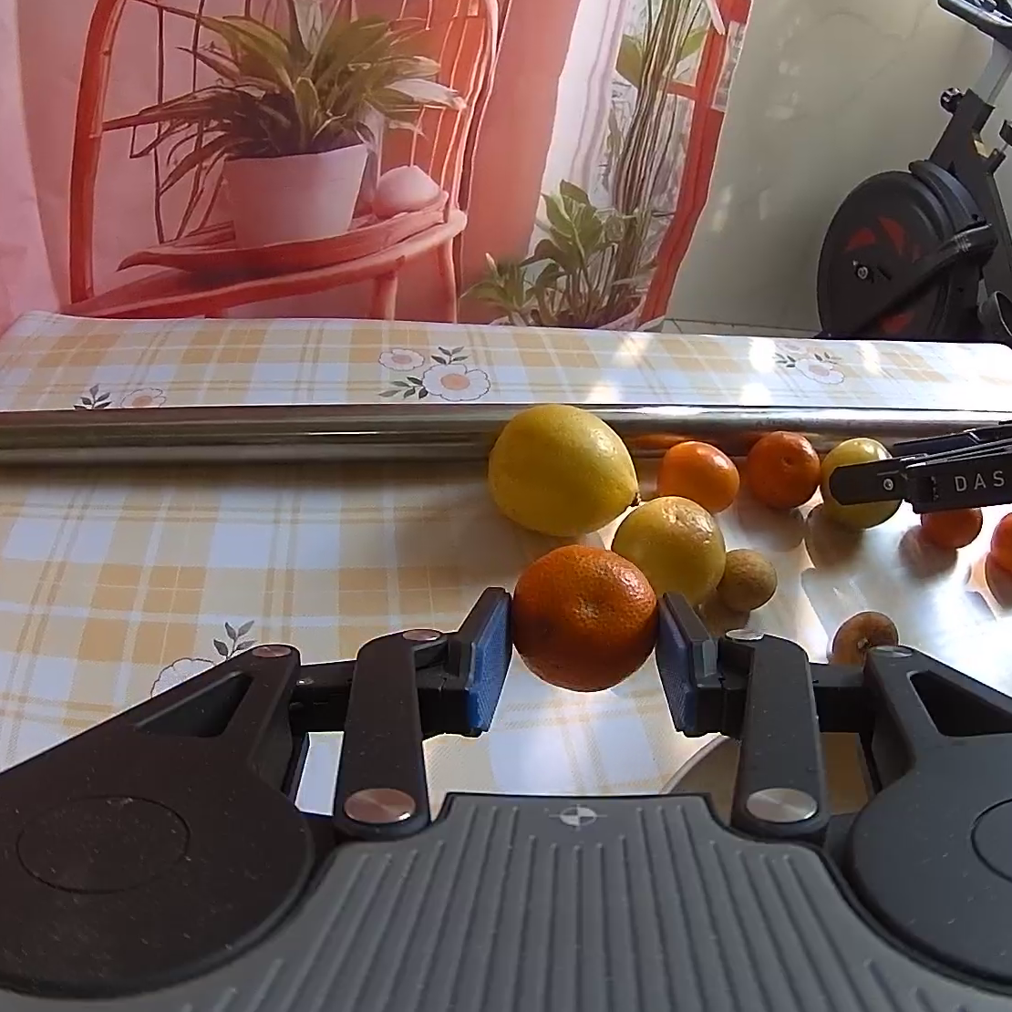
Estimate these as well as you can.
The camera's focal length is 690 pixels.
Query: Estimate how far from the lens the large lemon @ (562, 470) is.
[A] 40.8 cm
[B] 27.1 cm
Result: B
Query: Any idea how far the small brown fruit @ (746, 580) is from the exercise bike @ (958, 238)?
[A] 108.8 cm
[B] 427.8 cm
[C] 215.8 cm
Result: A
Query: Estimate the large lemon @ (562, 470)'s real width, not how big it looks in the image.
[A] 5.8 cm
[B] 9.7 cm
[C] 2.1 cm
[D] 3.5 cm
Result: A
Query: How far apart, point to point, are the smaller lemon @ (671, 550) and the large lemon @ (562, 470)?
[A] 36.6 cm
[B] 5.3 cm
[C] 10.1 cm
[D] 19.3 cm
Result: B
